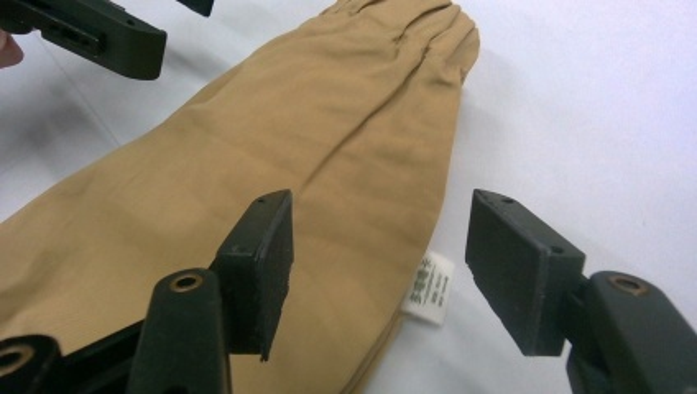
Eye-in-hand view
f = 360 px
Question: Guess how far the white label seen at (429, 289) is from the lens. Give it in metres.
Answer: ~0.139 m

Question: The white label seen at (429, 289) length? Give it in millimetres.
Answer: ~26 mm

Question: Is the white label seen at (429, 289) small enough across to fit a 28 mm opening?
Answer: yes

